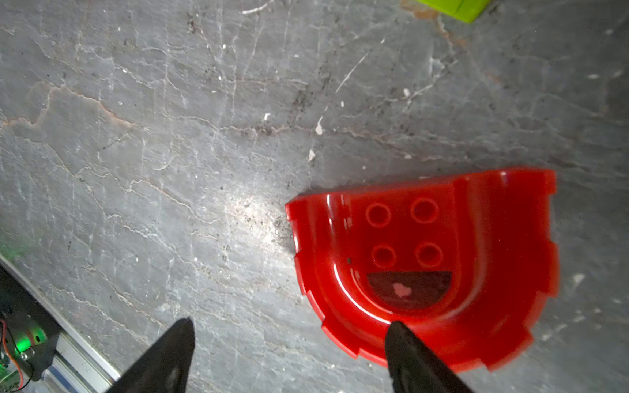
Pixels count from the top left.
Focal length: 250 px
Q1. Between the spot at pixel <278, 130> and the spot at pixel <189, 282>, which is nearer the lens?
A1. the spot at pixel <278, 130>

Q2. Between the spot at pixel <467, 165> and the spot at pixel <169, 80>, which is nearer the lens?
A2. the spot at pixel <467, 165>

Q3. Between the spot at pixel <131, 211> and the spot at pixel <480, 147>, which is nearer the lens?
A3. the spot at pixel <480, 147>

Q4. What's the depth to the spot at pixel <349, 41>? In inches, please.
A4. 4.3 inches

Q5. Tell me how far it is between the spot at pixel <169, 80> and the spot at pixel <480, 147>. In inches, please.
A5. 6.3 inches

